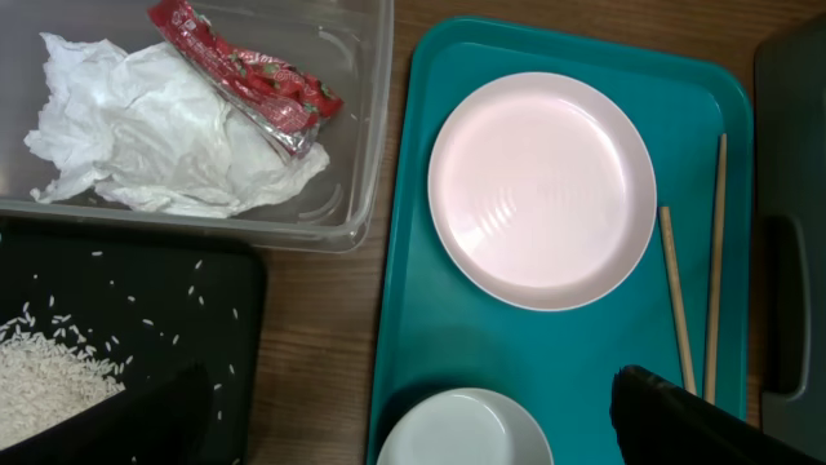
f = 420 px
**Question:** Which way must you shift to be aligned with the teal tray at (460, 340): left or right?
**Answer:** right

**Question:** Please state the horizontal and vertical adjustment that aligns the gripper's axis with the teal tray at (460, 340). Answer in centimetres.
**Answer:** right 3.6 centimetres and down 14.4 centimetres

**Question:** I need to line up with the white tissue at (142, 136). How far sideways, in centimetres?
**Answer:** left 18.1 centimetres

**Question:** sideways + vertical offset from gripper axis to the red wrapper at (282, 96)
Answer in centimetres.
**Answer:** left 9.0 centimetres and up 3.1 centimetres

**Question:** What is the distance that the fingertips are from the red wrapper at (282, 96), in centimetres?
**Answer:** approx. 24.7 centimetres

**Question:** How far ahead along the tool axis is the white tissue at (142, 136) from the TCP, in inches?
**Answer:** approx. 8.2 inches

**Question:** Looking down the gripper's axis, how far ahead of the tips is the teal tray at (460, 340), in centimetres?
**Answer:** approx. 18.5 centimetres

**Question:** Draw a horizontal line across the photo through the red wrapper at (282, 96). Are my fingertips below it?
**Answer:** yes

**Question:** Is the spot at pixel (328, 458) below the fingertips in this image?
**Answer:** yes

